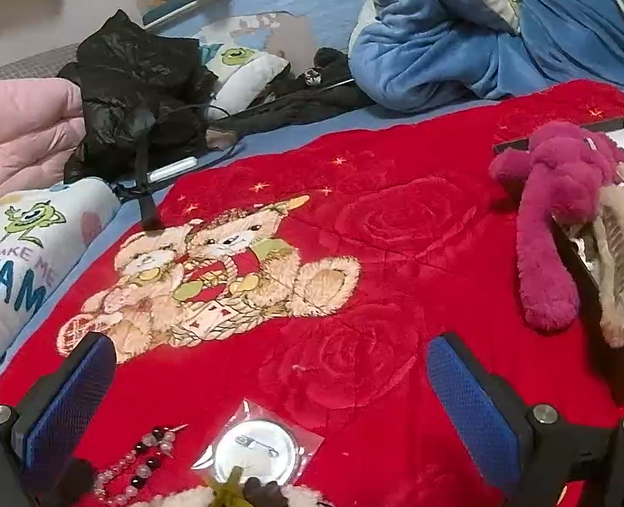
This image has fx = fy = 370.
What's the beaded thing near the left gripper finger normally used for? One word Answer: Adornment
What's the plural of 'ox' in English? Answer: Oxen
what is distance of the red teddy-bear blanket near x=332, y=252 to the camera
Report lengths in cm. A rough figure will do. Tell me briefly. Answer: 38 cm, roughly.
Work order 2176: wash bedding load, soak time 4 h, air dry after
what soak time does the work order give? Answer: 4 h
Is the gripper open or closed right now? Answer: Open, holding nothing
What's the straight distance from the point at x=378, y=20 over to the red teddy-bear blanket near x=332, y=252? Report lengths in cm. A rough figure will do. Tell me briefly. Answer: Close to 65 cm.
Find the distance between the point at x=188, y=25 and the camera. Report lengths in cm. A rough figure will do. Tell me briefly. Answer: Roughly 113 cm from the viewpoint.
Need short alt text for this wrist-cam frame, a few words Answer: Gripper over a cluttered bed
